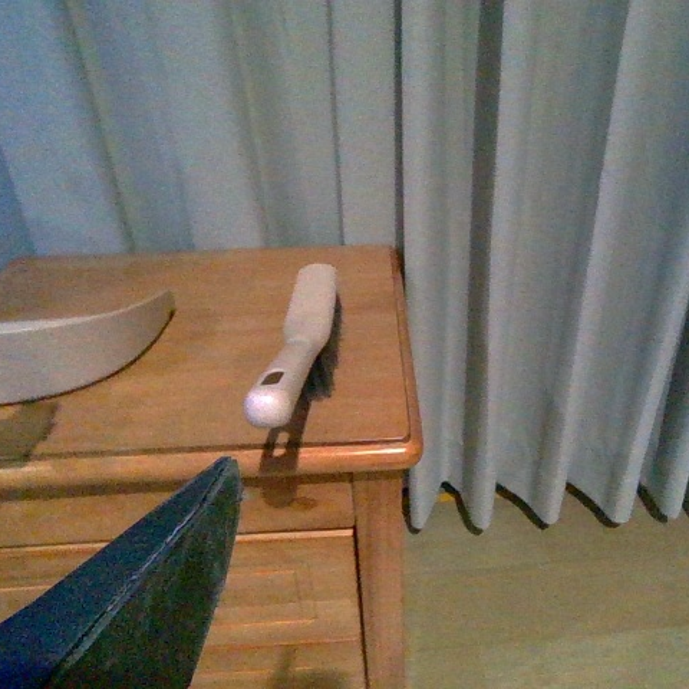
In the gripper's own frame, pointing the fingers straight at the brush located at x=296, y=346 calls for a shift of 9.6 centimetres to the left and 12.7 centimetres down.
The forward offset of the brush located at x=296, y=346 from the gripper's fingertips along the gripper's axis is 27.0 centimetres.
